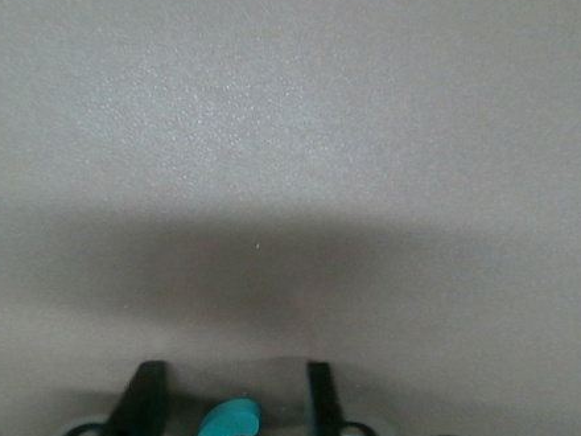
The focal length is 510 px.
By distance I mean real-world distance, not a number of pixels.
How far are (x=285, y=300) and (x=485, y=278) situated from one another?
64 millimetres

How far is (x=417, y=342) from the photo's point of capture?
165 mm

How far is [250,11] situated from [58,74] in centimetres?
6.2

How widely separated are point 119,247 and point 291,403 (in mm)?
72

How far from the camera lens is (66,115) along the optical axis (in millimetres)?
151

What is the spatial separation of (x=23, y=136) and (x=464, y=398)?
160 millimetres

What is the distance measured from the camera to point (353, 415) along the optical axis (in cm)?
16.5

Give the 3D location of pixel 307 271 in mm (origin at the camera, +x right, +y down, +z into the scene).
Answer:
(5, 16, 160)

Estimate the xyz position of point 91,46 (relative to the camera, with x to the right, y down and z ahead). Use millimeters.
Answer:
(-61, -52, 151)

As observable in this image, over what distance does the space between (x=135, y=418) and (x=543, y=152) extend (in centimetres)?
14.4

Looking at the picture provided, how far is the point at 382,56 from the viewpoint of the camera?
0.158 m

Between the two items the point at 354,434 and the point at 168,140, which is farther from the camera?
the point at 168,140

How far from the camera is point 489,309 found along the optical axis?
166 mm

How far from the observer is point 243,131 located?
0.156 m

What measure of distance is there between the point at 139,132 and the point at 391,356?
0.344 ft

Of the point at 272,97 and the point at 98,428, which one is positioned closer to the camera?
the point at 98,428

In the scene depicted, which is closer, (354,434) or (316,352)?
(354,434)

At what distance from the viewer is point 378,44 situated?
15.8cm

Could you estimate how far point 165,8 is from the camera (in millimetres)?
152

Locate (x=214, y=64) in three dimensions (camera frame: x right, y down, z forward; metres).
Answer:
(-0.023, -0.047, 0.154)

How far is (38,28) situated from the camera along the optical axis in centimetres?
14.9
